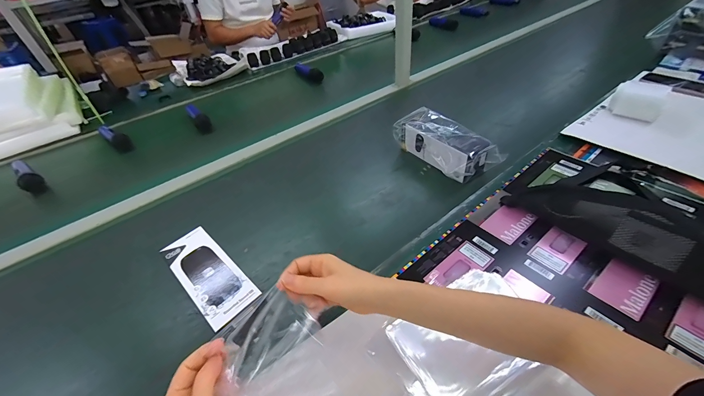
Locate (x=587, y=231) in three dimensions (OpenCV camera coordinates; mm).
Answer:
(390, 56, 489)

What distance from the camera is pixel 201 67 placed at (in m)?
1.295

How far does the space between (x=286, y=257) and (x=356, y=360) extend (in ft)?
0.747

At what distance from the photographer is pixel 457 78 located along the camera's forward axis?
3.906 ft

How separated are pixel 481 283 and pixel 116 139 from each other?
1.074 meters

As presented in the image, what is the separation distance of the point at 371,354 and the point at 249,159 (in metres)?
0.633

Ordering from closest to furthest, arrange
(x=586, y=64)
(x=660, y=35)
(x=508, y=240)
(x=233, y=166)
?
1. (x=508, y=240)
2. (x=233, y=166)
3. (x=660, y=35)
4. (x=586, y=64)

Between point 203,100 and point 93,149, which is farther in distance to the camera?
point 203,100

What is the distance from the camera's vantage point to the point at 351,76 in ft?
5.148

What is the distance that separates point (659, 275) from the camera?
0.428m

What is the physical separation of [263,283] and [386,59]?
139.4cm

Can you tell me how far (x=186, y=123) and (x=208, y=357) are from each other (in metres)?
1.010

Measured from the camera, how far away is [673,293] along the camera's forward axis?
0.415 meters

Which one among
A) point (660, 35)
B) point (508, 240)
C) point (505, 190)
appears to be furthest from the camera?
point (660, 35)

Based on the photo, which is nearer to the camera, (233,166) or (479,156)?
(479,156)

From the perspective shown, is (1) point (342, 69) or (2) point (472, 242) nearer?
(2) point (472, 242)

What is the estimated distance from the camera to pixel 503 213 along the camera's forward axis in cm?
55.9

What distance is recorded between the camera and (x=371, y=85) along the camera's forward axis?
5.290ft

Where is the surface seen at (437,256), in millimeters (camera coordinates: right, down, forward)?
(148, 101, 509)

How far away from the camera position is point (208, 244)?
492mm

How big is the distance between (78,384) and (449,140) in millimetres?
763

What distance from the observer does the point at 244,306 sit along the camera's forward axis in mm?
406

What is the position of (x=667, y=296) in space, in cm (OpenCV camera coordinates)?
(44.3, 13.8, 41.5)
